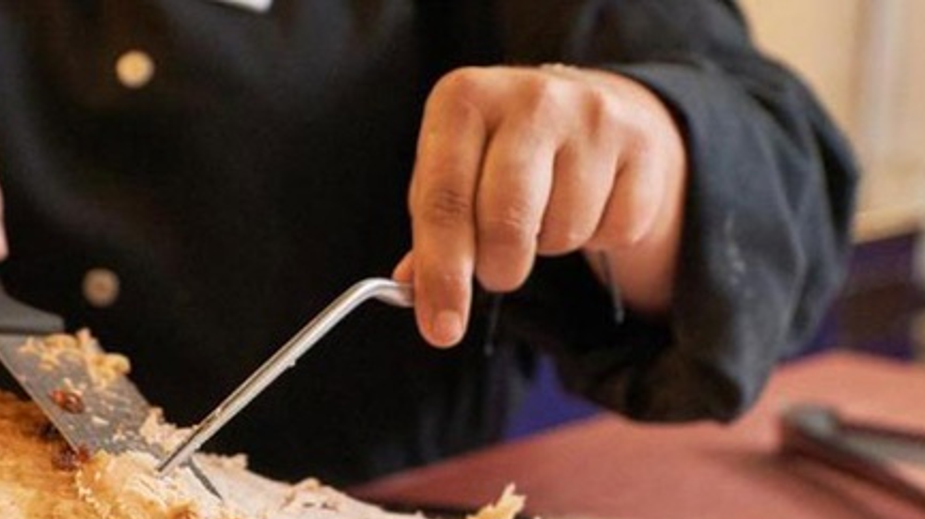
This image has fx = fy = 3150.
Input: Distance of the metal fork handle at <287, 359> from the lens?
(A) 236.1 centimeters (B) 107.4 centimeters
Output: B
